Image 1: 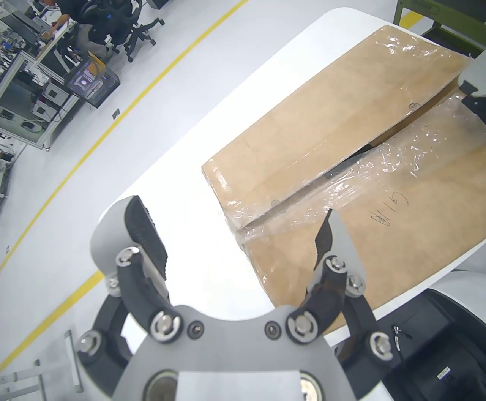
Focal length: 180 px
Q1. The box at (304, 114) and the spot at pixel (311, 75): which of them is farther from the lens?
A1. the spot at pixel (311, 75)

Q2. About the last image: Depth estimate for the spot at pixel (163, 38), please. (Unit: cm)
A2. 212.6 centimetres

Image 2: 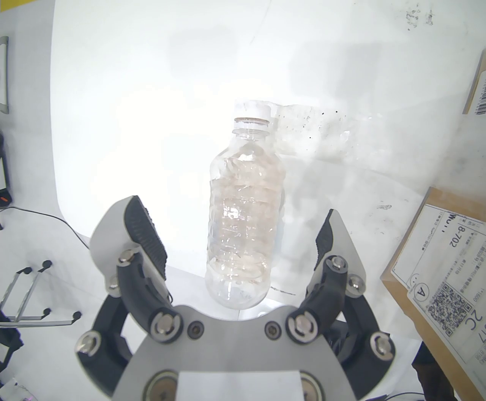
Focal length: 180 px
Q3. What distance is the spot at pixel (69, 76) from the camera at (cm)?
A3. 21.2 centimetres

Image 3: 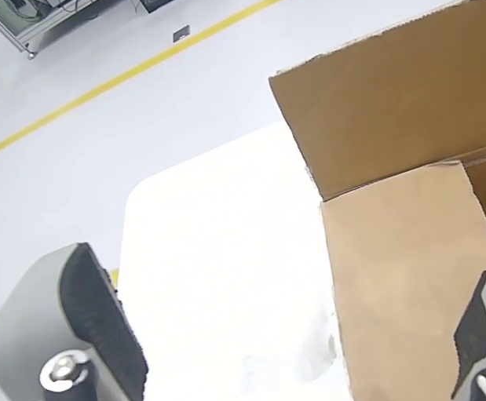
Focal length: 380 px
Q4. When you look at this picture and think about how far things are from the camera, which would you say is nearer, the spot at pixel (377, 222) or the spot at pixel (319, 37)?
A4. the spot at pixel (377, 222)

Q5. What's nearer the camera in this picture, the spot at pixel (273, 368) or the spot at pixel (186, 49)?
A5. the spot at pixel (273, 368)

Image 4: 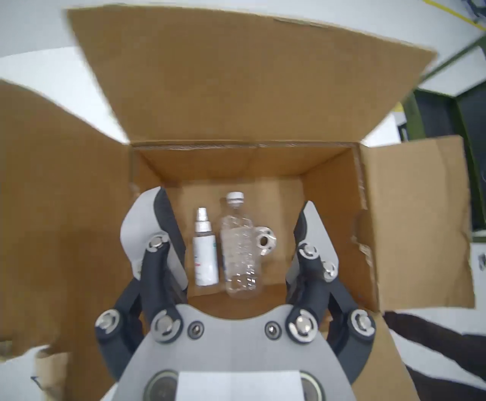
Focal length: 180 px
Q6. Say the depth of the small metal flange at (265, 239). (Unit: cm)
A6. 35.5 centimetres

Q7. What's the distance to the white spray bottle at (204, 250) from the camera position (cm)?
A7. 30.8 centimetres

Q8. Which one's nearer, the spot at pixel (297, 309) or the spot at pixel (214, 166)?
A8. the spot at pixel (297, 309)

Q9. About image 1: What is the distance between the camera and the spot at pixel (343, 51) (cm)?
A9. 40.2 centimetres

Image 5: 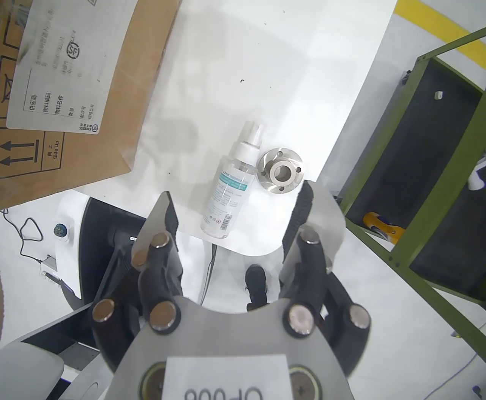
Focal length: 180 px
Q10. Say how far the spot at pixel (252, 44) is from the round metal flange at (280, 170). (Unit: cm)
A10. 14.4 centimetres

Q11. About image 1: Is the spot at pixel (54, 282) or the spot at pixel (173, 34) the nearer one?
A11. the spot at pixel (54, 282)

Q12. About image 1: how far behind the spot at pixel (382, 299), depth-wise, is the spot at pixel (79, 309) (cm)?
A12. 128.2 centimetres

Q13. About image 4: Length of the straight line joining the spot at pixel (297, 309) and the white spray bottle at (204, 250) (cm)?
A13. 26.2 centimetres

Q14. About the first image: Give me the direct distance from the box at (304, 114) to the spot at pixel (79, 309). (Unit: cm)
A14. 210.8 centimetres

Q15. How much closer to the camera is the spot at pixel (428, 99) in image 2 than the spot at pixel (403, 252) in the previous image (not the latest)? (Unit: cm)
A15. 9.0 centimetres

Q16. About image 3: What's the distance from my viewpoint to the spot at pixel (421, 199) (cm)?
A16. 28.8 centimetres

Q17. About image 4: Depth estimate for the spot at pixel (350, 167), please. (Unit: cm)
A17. 26.2 centimetres

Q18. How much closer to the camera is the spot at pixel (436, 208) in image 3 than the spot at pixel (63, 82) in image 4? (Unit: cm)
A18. 6.6 centimetres

